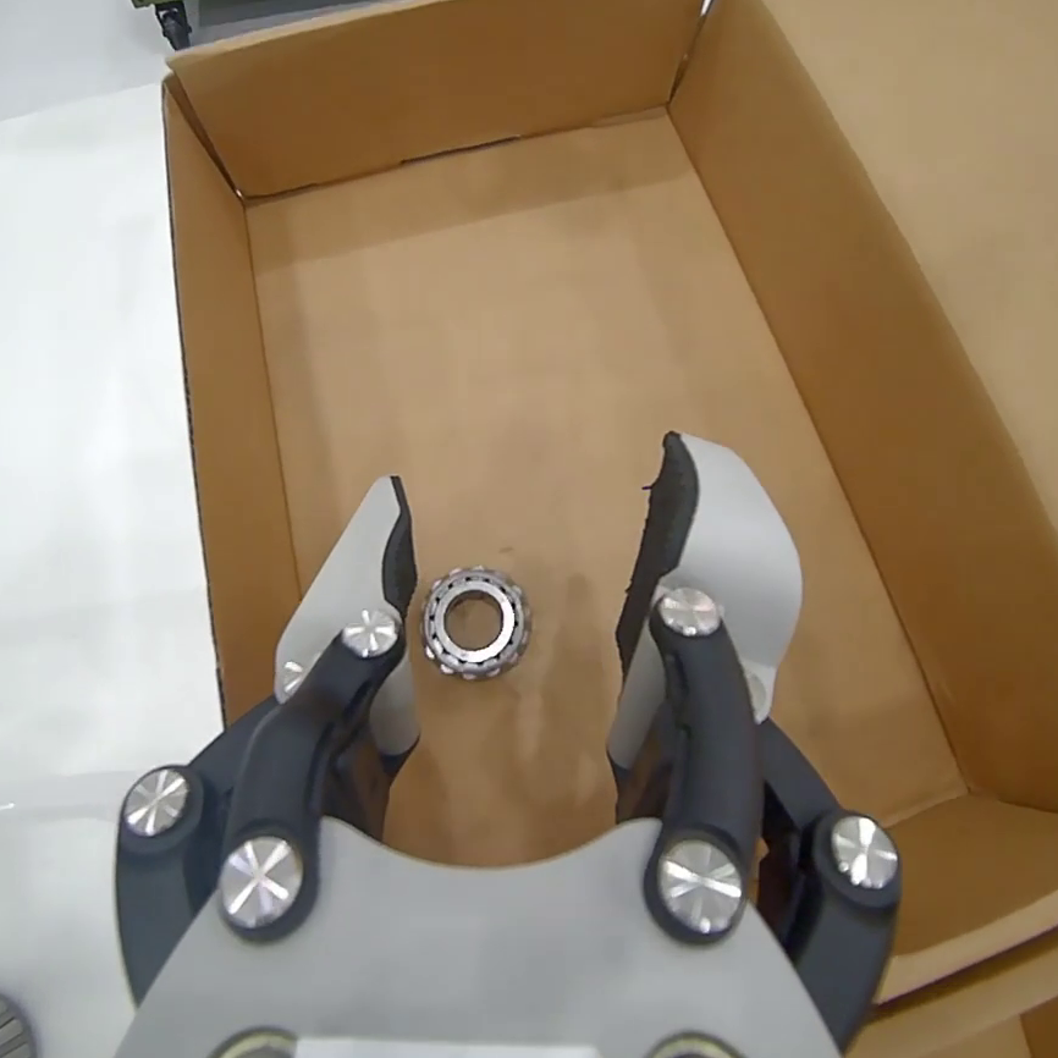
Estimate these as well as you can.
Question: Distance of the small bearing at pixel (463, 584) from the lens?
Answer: 19.0 centimeters

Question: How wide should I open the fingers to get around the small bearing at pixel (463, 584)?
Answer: 3.5 centimeters

